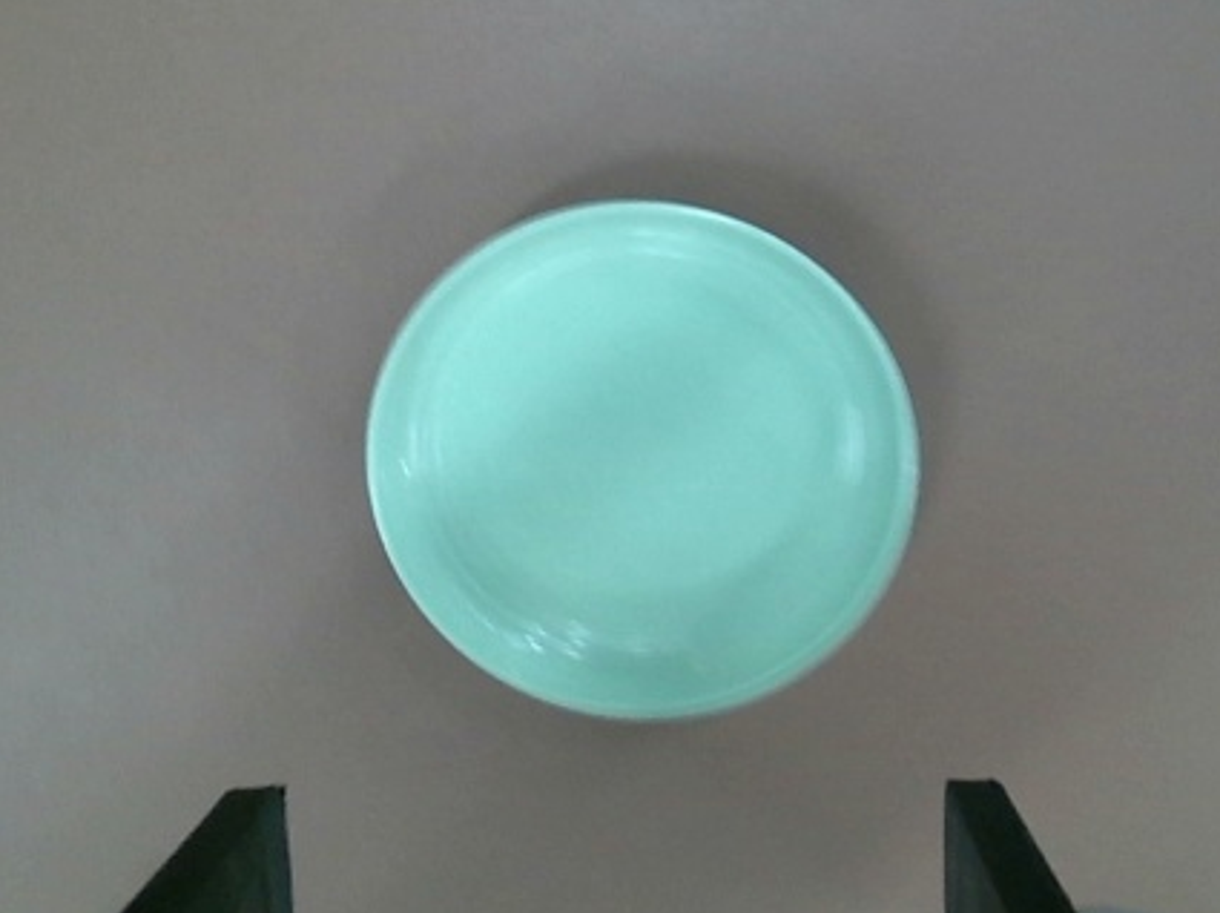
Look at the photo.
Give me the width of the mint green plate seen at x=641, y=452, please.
about 19.8 centimetres

